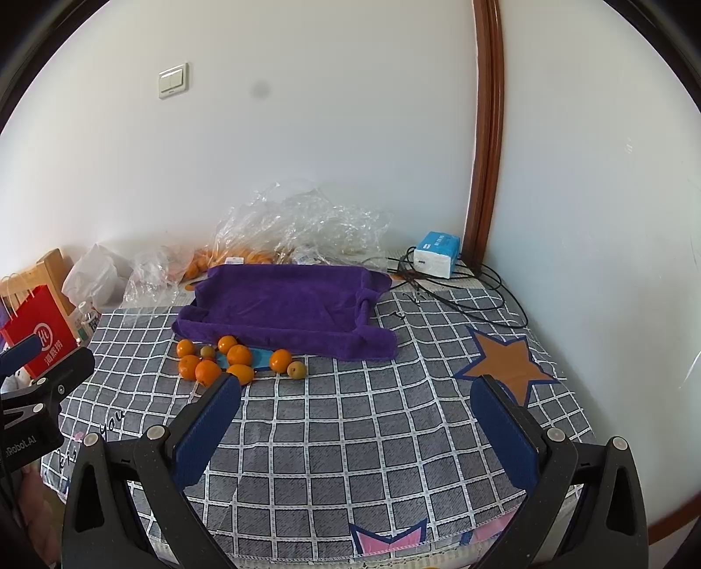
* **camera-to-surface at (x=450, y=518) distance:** 7.9 inches
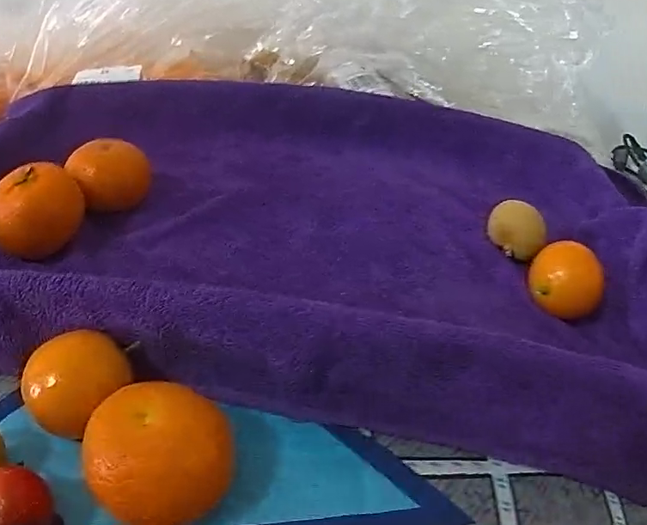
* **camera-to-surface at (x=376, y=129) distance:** 12.0 inches
